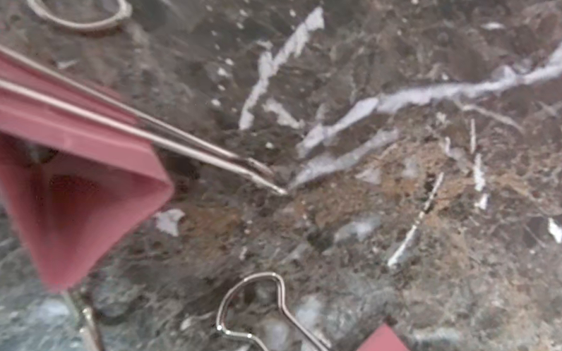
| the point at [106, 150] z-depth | 8.3 cm. |
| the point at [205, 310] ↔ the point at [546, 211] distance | 11.1 cm. |
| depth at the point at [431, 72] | 13.8 cm. |
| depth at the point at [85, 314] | 12.9 cm. |
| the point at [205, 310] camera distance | 13.3 cm. |
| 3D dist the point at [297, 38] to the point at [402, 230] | 6.0 cm. |
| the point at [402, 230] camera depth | 13.9 cm. |
